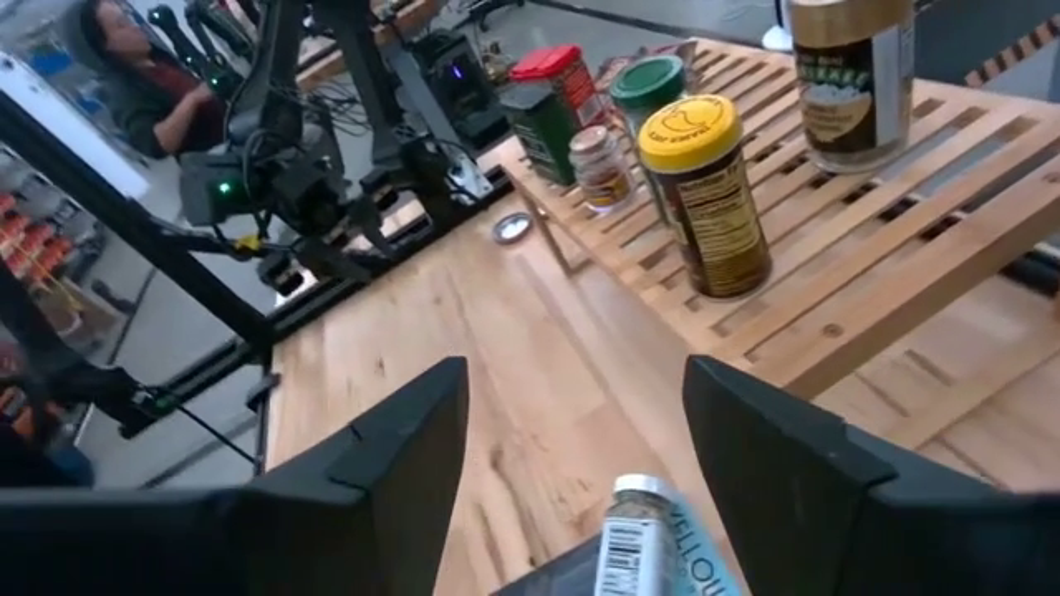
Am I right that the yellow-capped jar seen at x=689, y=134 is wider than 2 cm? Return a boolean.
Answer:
True
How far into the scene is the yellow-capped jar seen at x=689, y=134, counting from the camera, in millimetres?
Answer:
257 mm
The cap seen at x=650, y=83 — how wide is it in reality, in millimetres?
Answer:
44 mm
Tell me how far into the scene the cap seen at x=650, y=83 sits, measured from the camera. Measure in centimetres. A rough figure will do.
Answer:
31 cm
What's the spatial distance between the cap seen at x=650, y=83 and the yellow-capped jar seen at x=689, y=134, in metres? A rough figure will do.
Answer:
0.07 m
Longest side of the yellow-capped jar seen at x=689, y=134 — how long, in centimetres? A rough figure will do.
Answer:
12 cm
